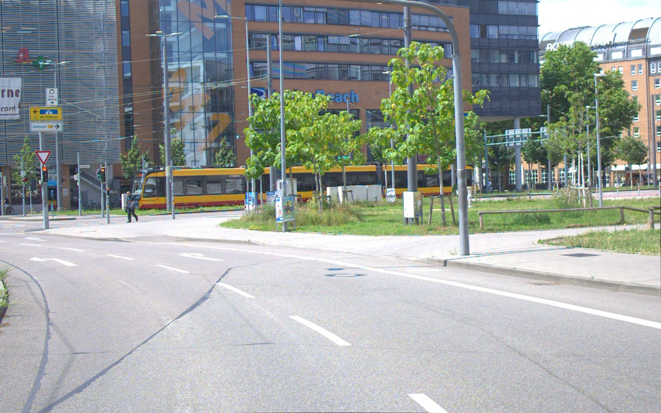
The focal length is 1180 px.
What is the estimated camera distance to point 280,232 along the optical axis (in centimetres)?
4278

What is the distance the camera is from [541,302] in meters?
16.6

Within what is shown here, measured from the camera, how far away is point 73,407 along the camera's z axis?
339 inches

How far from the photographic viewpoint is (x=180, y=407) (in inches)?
337

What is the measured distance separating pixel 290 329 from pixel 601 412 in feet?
19.2

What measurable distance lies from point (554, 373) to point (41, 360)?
4.79 metres

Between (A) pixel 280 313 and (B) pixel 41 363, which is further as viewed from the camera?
(A) pixel 280 313

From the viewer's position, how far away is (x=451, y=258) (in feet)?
82.7

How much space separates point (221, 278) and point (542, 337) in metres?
10.4

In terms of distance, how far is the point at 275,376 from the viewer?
10.1 meters

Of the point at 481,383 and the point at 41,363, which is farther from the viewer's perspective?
the point at 41,363

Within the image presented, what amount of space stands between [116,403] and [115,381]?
2.92ft

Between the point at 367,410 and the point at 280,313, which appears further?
the point at 280,313

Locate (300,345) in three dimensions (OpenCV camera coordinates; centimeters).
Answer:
(-29, 145, 1210)

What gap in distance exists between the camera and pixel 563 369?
400 inches

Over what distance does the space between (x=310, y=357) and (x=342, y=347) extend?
753 mm

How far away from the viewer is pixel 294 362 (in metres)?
10.9

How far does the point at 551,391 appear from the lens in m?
9.03

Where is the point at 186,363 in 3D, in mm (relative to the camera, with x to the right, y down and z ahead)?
(-1313, 1484, 10902)

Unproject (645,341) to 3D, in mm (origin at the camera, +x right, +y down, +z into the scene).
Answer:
(3211, 1407, 11954)

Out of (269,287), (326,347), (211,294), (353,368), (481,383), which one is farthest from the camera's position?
(269,287)

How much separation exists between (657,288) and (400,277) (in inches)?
232

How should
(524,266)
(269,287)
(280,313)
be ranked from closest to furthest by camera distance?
(280,313) → (269,287) → (524,266)
